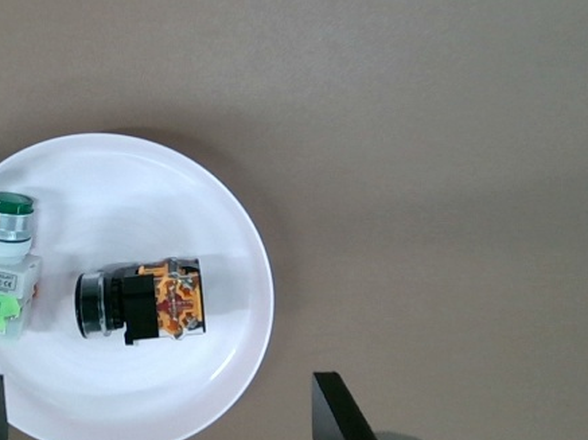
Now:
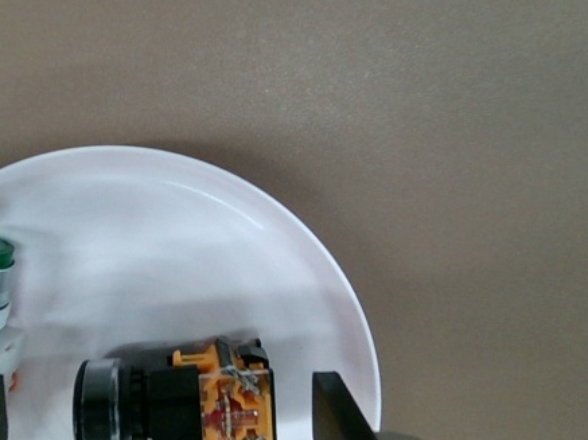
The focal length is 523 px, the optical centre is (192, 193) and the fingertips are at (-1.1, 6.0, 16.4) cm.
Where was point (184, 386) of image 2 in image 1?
[144, 286]
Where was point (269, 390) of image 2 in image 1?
[199, 287]
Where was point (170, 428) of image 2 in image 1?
[136, 311]
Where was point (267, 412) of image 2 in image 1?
[198, 301]
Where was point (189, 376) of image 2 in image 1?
[148, 279]
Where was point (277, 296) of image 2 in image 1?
[208, 230]
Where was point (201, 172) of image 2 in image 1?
[157, 150]
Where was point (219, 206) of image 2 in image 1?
[170, 172]
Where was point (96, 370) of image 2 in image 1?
[88, 279]
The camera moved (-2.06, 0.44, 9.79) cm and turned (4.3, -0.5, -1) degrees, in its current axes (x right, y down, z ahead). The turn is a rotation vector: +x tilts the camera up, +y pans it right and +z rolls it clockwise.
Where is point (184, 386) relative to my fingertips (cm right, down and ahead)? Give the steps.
Same point in image 1: (144, 286)
Lens distortion: small
Corrected for the turn = (144, 286) rotated by (-4.3, 0.5, 1) degrees = (146, 326)
Parallax in y = 326 - 386 = -60 px
Pixels from centre = 326 - 193 = 133 px
Depth = (focal length · move down - pixels from centre · move ahead) / parallax = (523 · 0.44 - 133 · 9.79) / (-60) = (230.12 - 1302.07) / (-60) = -1071.95 / (-60) = 17.9 cm
Right of the camera = (x - centre x) · depth / focal length = (184 - 192) · 17.9 / 523 = -0.3 cm
Down from the camera = (y - centre y) · depth / focal length = (386 - 193) · 17.9 / 523 = 6.6 cm
From the fingertips = (right, down, depth) - fingertips = (-0.3, 6.6, 17.9) - (-1.1, 6.0, 16.4) = (0.8, 0.6, 1.5) cm
Between the fingers? maybe
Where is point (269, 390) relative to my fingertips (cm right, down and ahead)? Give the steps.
Same point in image 1: (199, 287)
Lens distortion: small
Corrected for the turn = (199, 287) rotated by (-4.3, 0.5, 1) degrees = (202, 328)
Parallax in x = 202 - 269 = -67 px
Pixels from centre = 202 - 192 = 10 px
Depth = (focal length · move right - pixels from centre · move ahead) / parallax = (523 · (-2.06) - 10 · 9.79) / (-67) = (-1077.38 - 97.9) / (-67) = -1175.28 / (-67) = 17.5 cm
Right of the camera = (x - centre x) · depth / focal length = (269 - 192) · 17.5 / 523 = 2.6 cm
Down from the camera = (y - centre y) · depth / focal length = (390 - 193) · 17.5 / 523 = 6.6 cm
From the fingertips = (right, down, depth) - fingertips = (2.6, 6.6, 17.5) - (-1.1, 6.0, 16.4) = (3.7, 0.6, 1.1) cm
Between the fingers? maybe
